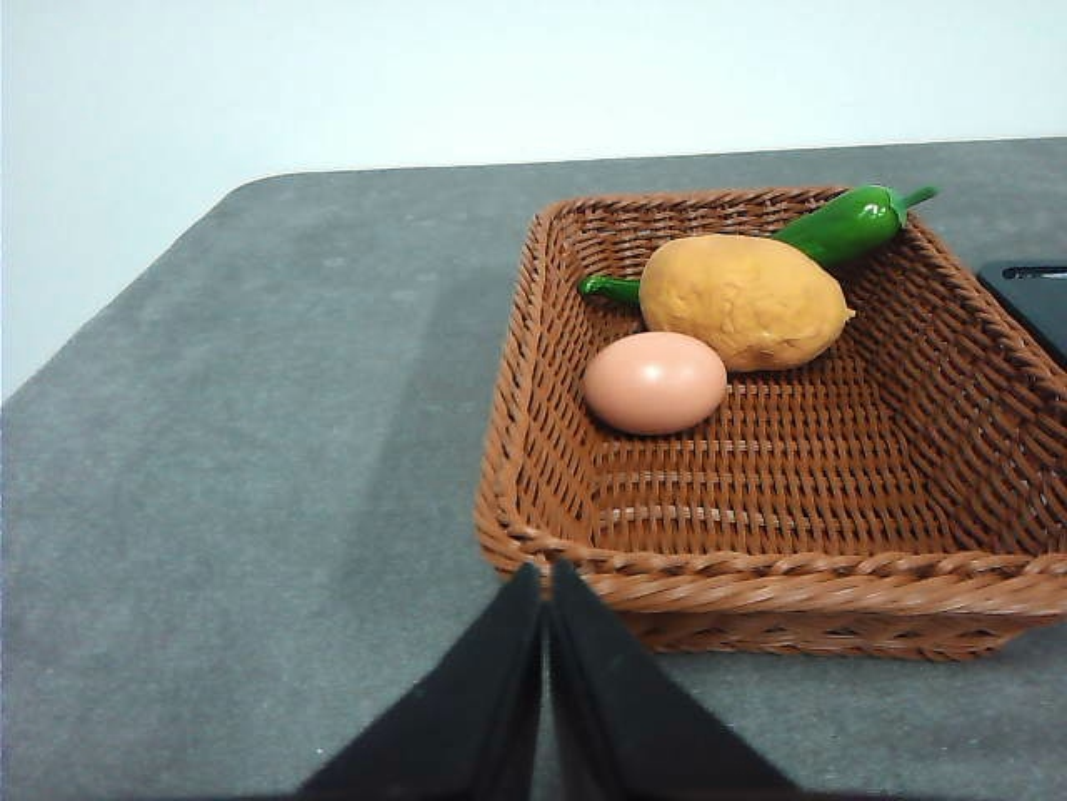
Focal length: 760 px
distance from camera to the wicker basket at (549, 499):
25.4 centimetres.
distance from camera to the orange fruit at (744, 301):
32.6 centimetres.
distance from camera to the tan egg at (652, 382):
30.3 centimetres.
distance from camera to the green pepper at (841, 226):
37.0 centimetres.
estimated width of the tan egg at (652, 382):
4.2 centimetres.
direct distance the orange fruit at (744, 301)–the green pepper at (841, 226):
8.4 centimetres.
